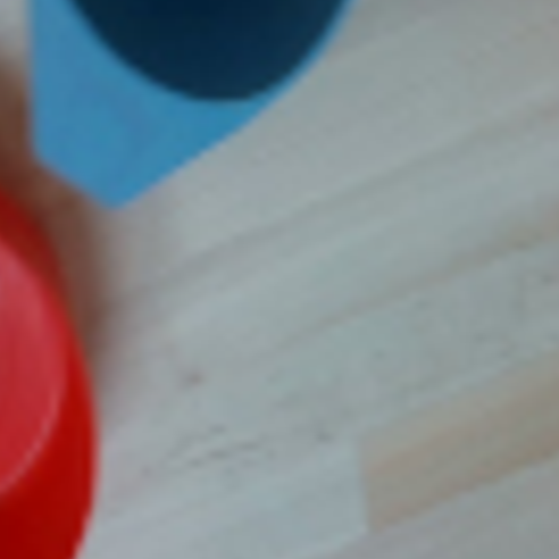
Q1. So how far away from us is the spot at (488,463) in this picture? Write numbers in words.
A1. Forty centimetres.

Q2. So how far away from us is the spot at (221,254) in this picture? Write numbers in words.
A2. Thirty-seven centimetres.

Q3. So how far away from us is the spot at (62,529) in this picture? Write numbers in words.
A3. Thirty-four centimetres.

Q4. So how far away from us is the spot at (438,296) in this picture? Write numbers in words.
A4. Thirty-eight centimetres.

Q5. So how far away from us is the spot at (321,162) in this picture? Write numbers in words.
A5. Thirty-six centimetres.

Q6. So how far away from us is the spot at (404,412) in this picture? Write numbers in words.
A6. Thirty-nine centimetres.

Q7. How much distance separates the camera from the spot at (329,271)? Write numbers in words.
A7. Thirty-seven centimetres.

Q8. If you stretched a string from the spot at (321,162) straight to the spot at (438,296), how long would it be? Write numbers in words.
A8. Six centimetres.

